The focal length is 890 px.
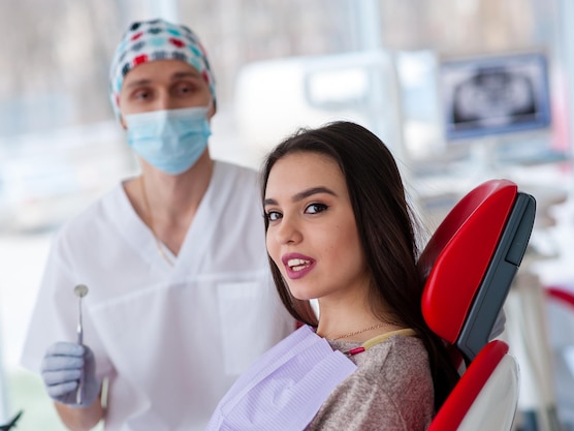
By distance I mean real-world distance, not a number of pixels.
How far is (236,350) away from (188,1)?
2264 mm

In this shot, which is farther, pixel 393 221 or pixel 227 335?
pixel 227 335

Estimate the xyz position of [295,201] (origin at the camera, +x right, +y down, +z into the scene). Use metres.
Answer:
(0.01, -0.02, 1.28)

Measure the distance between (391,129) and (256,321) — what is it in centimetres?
149

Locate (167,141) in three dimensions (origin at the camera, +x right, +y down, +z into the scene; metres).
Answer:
(-0.22, -0.14, 1.66)

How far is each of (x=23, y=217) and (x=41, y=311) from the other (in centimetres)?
186

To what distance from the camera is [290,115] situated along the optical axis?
325 centimetres

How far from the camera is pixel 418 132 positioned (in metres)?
3.45

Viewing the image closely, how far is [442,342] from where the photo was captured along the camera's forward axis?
1.28 meters

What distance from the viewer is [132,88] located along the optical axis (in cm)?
169

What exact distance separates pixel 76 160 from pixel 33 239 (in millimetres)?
361

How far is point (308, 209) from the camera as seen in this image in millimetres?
1280

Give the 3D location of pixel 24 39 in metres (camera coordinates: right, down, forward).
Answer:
(-1.00, -0.67, 3.38)

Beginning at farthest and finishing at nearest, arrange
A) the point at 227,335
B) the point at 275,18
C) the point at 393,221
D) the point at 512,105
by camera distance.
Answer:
the point at 275,18, the point at 512,105, the point at 227,335, the point at 393,221

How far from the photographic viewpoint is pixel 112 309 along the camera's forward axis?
1694 millimetres

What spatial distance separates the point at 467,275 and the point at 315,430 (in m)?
0.29

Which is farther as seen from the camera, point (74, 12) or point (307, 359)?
point (74, 12)

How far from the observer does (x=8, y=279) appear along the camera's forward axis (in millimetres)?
3521

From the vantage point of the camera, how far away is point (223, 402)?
1.36 metres

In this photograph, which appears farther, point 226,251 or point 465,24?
point 465,24

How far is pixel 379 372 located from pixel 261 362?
0.27 metres

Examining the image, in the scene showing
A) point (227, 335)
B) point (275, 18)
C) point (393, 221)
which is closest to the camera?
point (393, 221)

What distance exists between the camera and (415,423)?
116 cm
